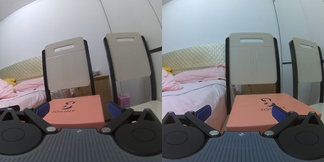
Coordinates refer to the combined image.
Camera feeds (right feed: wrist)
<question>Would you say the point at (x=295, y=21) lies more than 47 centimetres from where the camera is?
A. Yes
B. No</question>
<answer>A. Yes</answer>
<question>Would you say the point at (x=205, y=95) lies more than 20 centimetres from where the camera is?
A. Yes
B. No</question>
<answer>A. Yes</answer>
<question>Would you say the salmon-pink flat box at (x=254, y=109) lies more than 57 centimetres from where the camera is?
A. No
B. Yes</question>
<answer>A. No</answer>
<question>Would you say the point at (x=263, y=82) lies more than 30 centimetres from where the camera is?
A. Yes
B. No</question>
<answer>A. Yes</answer>
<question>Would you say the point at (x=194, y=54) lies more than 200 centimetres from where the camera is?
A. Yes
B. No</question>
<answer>B. No</answer>
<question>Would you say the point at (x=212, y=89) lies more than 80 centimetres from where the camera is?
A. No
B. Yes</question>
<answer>A. No</answer>
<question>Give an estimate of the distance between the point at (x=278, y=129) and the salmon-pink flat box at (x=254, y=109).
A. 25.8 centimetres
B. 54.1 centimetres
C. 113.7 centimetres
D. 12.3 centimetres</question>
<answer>A. 25.8 centimetres</answer>
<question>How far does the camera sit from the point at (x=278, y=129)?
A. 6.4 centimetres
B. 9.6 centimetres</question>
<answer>A. 6.4 centimetres</answer>
